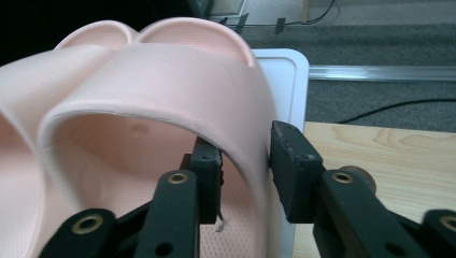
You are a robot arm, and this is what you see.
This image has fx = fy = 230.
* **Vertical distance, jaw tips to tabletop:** 215 millimeters
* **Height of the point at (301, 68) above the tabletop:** 173 millimeters
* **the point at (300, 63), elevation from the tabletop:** 173 millimeters
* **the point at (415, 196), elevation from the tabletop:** 0 millimeters
